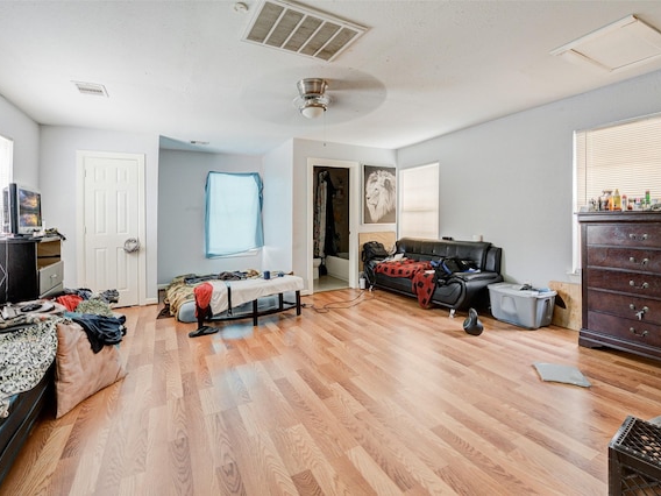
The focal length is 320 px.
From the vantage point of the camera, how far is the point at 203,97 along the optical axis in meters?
3.38

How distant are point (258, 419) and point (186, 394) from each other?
2.15 ft

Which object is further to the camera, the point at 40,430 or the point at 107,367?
the point at 107,367

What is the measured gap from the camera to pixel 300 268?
5.32m

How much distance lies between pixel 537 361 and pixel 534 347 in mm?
370

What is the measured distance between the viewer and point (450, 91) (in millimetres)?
3385

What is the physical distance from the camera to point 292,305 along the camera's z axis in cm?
424

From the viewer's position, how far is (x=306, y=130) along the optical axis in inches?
188

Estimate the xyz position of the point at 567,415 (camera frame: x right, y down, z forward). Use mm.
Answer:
(1489, 1052, 2070)

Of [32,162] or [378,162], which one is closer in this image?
[32,162]

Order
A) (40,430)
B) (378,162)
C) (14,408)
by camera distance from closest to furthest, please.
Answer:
(14,408) < (40,430) < (378,162)

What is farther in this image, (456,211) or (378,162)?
(378,162)

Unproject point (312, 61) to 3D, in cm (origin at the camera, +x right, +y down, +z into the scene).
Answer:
(-15, -154, 265)

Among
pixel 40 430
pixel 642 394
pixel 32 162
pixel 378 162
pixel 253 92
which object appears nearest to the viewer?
pixel 40 430

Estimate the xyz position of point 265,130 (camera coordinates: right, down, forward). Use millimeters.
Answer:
(-959, -1728, 4711)

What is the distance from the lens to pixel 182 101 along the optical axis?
11.5 ft

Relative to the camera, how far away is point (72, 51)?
2.40 meters

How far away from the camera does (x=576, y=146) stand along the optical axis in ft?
11.9

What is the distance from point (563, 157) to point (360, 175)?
2970 millimetres

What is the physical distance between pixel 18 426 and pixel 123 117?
3.60 m

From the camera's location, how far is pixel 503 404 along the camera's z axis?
2.19 meters

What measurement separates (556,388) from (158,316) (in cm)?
431

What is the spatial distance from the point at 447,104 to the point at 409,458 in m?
3.59
